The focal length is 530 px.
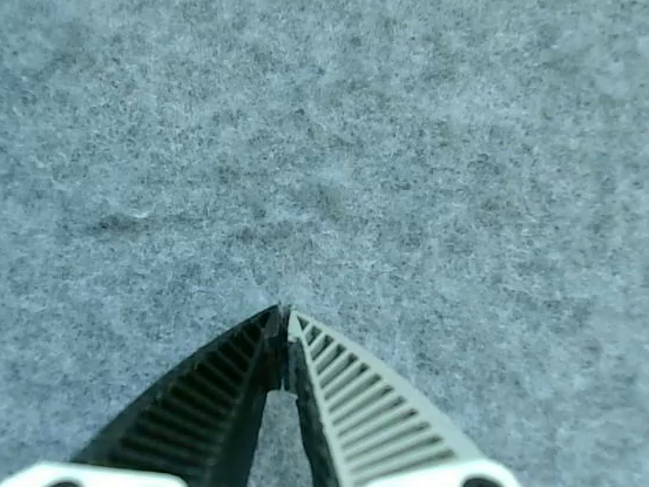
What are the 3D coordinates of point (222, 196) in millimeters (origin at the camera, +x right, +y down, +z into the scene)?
(-26, -12, 134)

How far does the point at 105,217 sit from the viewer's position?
0.133 m

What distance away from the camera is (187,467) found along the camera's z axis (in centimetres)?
8.0

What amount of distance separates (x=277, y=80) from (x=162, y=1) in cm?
3.6

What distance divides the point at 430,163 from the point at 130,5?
0.285 ft

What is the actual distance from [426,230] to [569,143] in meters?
0.042

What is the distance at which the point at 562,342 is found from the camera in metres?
0.134

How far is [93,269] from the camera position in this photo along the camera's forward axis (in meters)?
0.132

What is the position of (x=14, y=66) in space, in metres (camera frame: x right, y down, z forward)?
(-0.080, -0.045, 0.134)

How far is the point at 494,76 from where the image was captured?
0.138 m

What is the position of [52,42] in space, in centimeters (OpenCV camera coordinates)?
(-7.0, -5.2, 13.5)

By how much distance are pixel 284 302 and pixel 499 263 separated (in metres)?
0.055

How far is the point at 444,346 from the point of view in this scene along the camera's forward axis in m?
0.133

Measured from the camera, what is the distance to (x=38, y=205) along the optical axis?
0.132 m

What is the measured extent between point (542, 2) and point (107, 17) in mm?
112

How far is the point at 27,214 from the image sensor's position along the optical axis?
132 mm

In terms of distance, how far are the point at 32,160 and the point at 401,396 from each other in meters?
0.107

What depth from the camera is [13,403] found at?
129 millimetres

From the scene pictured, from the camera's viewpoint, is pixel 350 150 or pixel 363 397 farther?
pixel 350 150

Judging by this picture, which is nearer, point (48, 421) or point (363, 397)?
point (363, 397)

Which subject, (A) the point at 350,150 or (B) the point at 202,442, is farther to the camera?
(A) the point at 350,150
